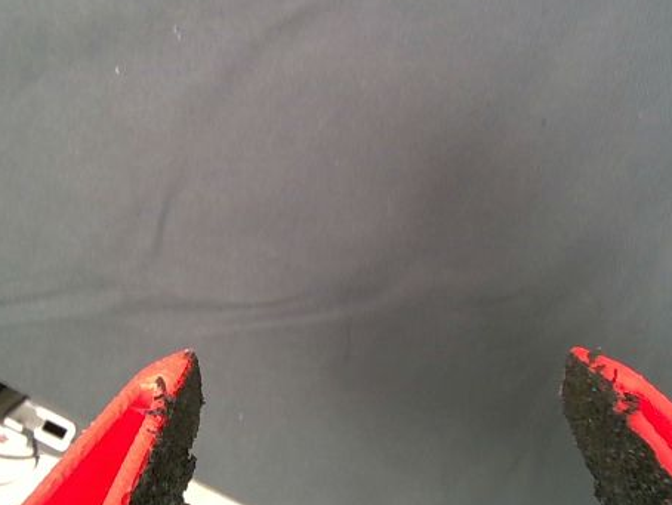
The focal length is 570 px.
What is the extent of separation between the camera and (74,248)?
20.6 centimetres

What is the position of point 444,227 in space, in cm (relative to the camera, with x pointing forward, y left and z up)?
(19.5, -3.7, 0.9)

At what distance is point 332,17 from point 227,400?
147mm

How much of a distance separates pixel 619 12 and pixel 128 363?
20.9 cm

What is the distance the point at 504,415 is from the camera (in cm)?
22.1

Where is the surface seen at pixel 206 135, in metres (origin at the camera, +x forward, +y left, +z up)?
(0.188, 0.043, 0.039)

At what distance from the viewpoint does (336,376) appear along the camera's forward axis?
0.719 feet

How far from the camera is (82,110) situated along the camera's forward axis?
7.37 inches

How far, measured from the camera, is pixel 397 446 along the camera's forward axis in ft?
0.751

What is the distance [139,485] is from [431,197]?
0.467ft

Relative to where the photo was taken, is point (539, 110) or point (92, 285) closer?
point (539, 110)

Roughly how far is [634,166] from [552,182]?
0.026m

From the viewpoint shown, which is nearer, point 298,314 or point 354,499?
point 298,314

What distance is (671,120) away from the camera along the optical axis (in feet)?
0.585

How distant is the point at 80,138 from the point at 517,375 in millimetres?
177

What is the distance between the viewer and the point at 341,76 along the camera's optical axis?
0.588 ft

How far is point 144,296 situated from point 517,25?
0.157 m

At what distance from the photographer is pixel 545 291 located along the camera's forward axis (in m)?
0.201

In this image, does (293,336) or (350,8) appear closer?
(350,8)

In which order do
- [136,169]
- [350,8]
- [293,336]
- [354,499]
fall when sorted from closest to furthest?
[350,8]
[136,169]
[293,336]
[354,499]

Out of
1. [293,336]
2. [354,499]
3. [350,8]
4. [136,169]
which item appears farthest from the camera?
[354,499]

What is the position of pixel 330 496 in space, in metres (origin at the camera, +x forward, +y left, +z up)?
(0.240, 0.002, -0.102)

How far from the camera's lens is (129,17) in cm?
17.6
